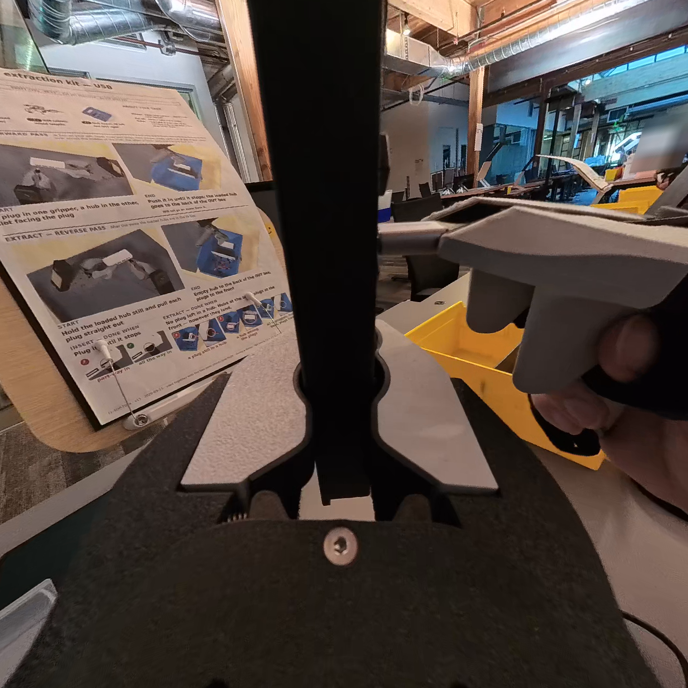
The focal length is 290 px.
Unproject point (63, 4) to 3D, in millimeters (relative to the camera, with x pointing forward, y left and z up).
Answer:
(1929, 1871, 2266)

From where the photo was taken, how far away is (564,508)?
5.9 cm

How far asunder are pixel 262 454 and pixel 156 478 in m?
0.022

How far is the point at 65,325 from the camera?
0.290 meters

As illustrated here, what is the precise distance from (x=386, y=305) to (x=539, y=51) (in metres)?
5.254

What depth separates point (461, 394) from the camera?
0.087 m

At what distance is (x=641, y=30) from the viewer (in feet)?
12.784

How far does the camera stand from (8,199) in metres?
0.280

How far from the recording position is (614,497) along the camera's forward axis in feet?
1.003

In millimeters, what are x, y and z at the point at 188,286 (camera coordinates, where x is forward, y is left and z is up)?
(365, 197, 73)

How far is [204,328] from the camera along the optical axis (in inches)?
14.55

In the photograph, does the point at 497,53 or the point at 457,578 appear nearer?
the point at 457,578

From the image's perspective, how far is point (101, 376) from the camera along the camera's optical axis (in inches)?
11.87

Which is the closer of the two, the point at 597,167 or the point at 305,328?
the point at 305,328

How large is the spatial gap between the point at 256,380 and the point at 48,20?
142.49 inches

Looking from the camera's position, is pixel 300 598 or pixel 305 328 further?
pixel 305 328

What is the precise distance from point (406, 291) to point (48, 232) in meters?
3.203
